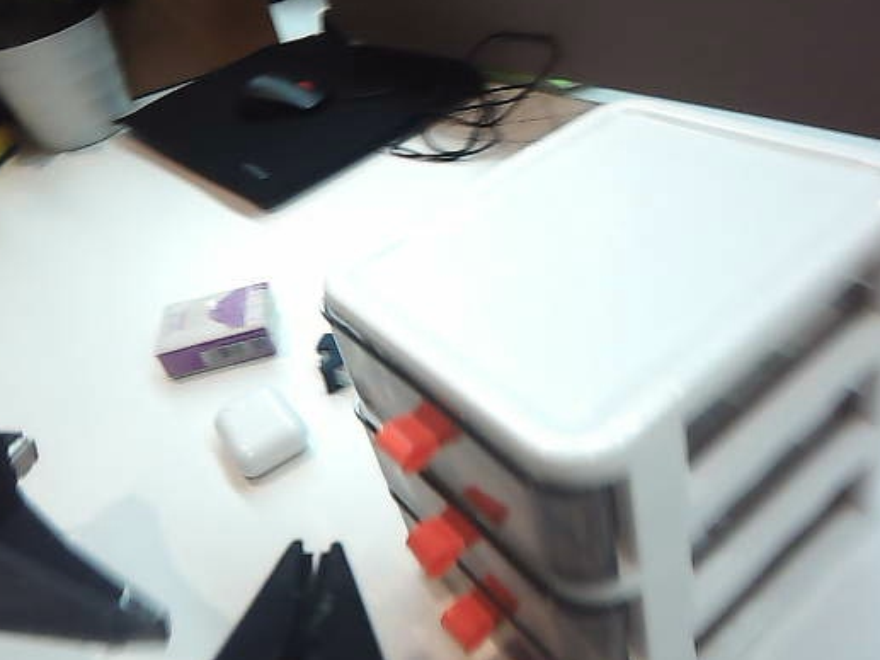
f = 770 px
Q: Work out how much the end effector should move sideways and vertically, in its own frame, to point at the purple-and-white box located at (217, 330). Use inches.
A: left: 4.4in, then down: 8.4in
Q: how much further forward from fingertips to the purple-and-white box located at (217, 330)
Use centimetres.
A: 34.6cm
